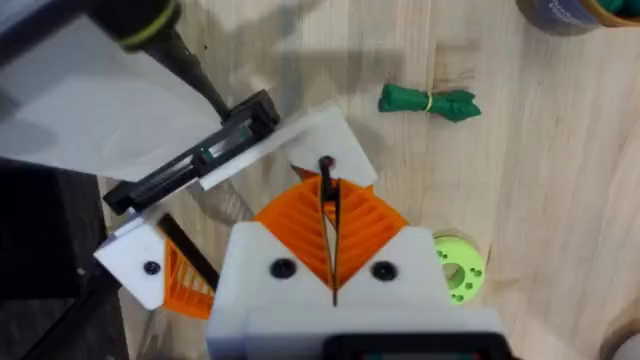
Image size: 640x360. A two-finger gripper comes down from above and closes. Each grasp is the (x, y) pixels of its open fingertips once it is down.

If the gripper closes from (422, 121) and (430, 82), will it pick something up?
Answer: Yes

